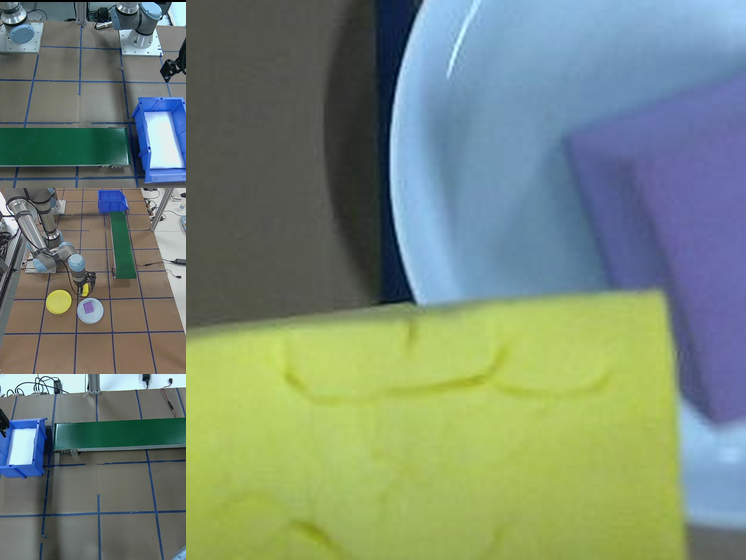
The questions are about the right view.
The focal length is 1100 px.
est. distance the surface at x=626, y=345 to the yellow block at x=400, y=511: 3 centimeters
depth reading for the yellow block at x=400, y=511: 11 centimeters
the surface at x=310, y=454 range from camera: 11 centimeters
the surface at x=533, y=347 distance to camera: 11 centimeters
the surface at x=379, y=27 depth from viewpoint: 27 centimeters
extra depth of the surface at x=341, y=112 over the surface at x=626, y=345: 16 centimeters
